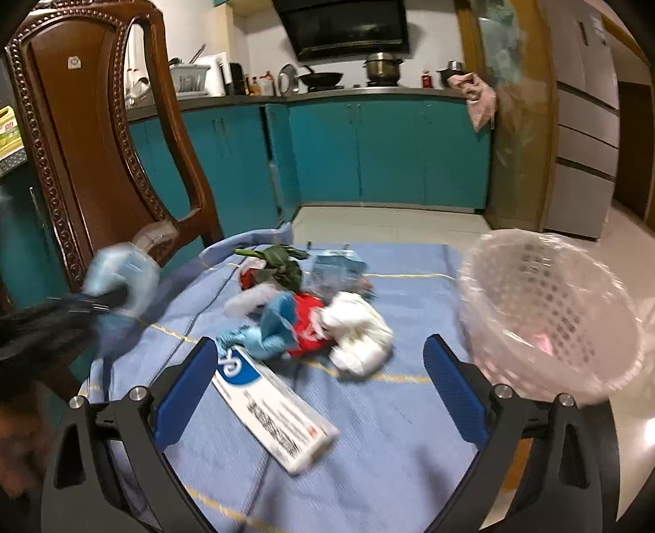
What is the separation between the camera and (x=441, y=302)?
0.916 feet

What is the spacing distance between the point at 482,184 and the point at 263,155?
1.32 meters

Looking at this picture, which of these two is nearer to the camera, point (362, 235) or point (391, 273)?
point (391, 273)

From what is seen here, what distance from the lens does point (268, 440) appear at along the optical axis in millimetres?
154

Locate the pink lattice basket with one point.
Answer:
(548, 313)

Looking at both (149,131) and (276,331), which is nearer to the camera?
(276,331)

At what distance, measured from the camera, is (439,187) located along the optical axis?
1.47m

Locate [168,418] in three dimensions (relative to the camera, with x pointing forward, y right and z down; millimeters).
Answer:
(59, -49, 48)

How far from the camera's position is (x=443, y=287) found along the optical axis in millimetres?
299

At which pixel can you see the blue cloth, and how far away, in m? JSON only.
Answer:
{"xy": [381, 419], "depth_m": 0.177}

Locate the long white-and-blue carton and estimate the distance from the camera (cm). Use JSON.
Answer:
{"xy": [275, 419], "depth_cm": 16.7}

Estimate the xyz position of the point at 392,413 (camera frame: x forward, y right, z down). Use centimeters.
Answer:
(18.0, 5.3, 11.8)

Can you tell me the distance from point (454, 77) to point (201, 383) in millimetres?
1797

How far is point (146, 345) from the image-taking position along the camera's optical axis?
0.27 metres

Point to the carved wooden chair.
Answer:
(94, 161)

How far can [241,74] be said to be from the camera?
1.15 meters

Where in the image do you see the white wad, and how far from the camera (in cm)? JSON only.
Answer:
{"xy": [359, 333], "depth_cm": 21.9}

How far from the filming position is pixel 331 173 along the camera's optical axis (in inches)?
63.18

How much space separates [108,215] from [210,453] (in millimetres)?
298

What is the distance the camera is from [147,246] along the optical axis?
0.29m

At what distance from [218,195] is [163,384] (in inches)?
39.43

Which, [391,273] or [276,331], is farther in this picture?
[391,273]
